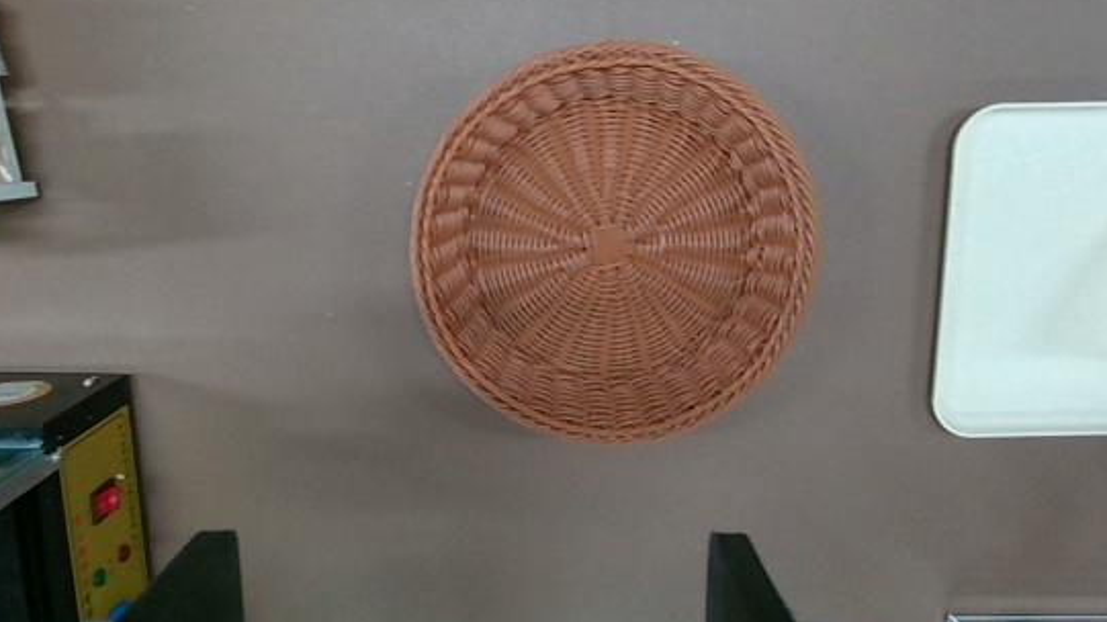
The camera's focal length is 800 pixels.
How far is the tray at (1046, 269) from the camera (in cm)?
64.5
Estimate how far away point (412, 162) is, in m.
0.614
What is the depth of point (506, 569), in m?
0.685
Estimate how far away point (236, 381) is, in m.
0.655
